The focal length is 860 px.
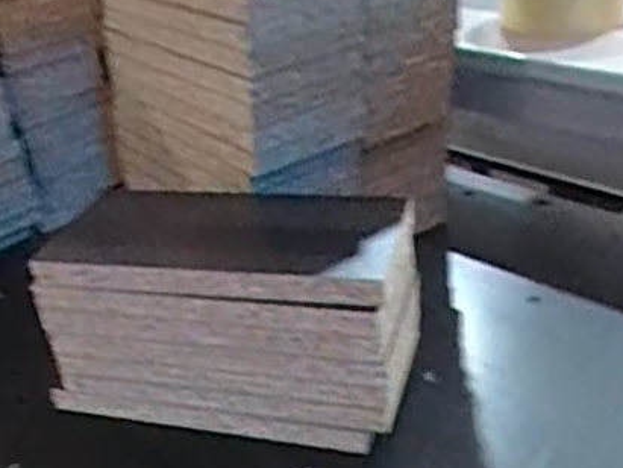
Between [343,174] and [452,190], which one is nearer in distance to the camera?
[343,174]

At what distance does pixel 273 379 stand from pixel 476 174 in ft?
0.985

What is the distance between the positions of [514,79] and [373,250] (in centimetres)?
26.7

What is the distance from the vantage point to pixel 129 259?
0.452 meters

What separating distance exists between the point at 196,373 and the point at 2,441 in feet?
0.407

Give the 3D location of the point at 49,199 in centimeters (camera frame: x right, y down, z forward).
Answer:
(-22.0, -2.9, 72.0)

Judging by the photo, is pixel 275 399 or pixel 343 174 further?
pixel 343 174

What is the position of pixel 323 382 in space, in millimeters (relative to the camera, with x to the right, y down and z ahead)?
(6, 77, 447)

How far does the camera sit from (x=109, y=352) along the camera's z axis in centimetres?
48.5

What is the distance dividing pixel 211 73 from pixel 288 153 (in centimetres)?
6.9

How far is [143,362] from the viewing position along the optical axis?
1.577 feet

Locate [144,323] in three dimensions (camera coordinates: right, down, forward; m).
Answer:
(-0.091, 0.049, 0.466)

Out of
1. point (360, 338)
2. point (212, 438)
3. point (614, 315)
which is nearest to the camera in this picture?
point (360, 338)

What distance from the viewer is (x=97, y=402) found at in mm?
504

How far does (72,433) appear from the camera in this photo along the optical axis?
1.629ft

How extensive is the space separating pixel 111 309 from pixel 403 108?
264mm

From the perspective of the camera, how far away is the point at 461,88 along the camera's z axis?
65.1cm

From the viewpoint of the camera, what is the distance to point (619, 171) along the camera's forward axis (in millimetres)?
646

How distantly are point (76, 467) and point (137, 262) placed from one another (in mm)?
121

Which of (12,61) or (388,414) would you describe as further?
(12,61)

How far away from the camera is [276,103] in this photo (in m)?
0.522

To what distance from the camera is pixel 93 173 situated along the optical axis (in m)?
0.750

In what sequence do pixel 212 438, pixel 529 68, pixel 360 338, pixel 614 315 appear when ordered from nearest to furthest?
pixel 360 338 → pixel 212 438 → pixel 614 315 → pixel 529 68
